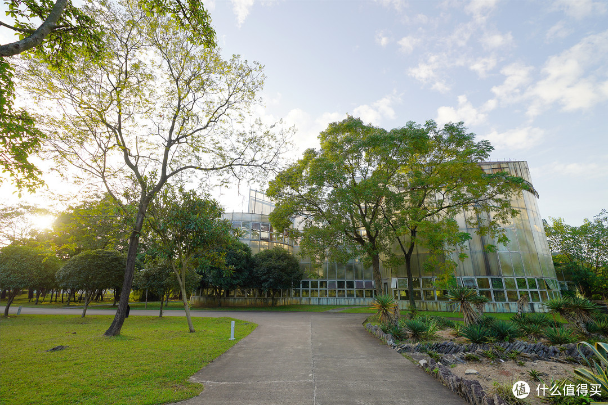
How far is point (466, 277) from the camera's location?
2180 cm

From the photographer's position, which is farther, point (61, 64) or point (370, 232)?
point (370, 232)

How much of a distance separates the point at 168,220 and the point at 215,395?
9.26 m

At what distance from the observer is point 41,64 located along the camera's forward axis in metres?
10.1

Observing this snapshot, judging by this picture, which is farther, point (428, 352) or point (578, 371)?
point (428, 352)

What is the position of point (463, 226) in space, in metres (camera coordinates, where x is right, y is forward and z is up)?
(14.43, 23.25, -2.21)

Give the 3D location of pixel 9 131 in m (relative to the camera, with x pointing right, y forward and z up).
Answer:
(-5.74, 5.02, 1.38)

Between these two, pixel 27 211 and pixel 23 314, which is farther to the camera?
pixel 27 211

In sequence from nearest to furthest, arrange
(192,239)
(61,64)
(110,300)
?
(61,64) < (192,239) < (110,300)

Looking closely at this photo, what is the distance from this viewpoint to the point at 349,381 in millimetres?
5875

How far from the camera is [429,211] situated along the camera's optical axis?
19.6m

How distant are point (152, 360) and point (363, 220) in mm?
13854

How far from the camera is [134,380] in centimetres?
568

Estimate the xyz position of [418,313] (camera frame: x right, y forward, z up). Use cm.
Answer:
(738, 1664, -716)

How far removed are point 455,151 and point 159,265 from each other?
23662 millimetres

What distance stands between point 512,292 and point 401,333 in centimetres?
1692

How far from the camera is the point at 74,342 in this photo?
9.77m

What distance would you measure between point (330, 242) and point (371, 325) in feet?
22.7

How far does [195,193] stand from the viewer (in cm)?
1330

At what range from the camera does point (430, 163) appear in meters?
18.4

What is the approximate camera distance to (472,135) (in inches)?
663

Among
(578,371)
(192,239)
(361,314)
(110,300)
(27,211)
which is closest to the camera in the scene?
(578,371)

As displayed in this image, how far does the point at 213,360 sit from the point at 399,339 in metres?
6.75
